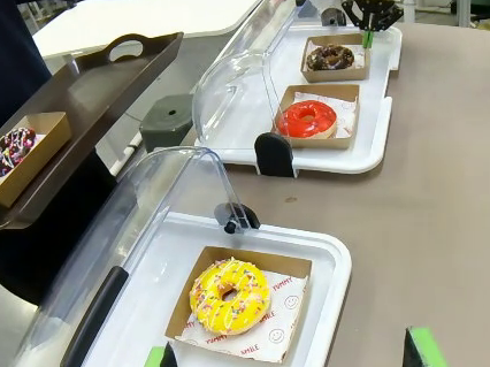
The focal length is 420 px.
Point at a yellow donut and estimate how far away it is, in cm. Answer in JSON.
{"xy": [230, 316], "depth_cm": 44.9}
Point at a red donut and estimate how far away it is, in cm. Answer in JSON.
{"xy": [307, 120], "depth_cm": 64.7}
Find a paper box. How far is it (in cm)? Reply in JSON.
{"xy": [266, 342], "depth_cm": 45.1}
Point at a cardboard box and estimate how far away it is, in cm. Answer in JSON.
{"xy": [29, 171], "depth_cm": 41.4}
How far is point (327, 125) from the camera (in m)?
0.63
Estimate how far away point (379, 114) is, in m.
0.64
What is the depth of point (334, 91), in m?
0.70
